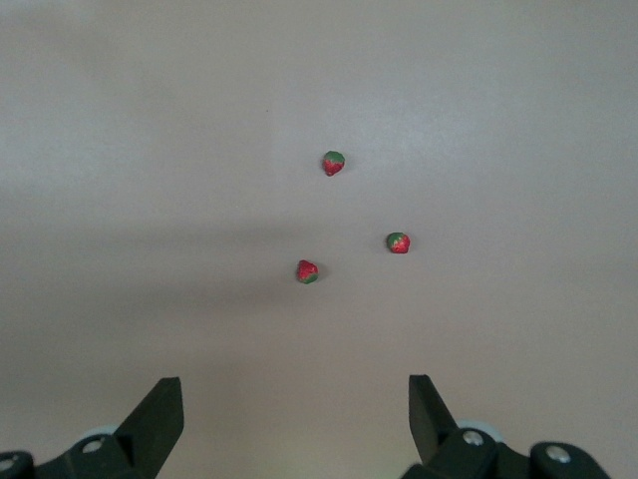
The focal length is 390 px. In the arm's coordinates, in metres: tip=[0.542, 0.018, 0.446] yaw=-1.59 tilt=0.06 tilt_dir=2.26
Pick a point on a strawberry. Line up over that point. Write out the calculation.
Strawberry: at (333, 162)
Spot straight below the gripper: (325, 233)
Gap right in the image ~ 0.015 m
Gap up in the image ~ 0.111 m
Image right, in the arm's axes = (cos(yaw), sin(yaw)) = (cos(-1.59), sin(-1.59)) = (-0.019, -1.000)
Image up, in the arm's axes = (-sin(yaw), cos(yaw)) = (1.000, -0.019)
Move = gap right * image right + gap up * image up = 0.015 * (-0.019, -1.000) + 0.111 * (1.000, -0.019) = (0.111, -0.017) m
Goal = tip + move = (0.542, 0.018) + (0.111, -0.017) = (0.653, 0.001) m
Length of the move = sqrt(0.111**2 + (-0.017)**2) = 0.112 m
Lined up before the move (within 0.02 m)? 0.112 >= 0.02, so no
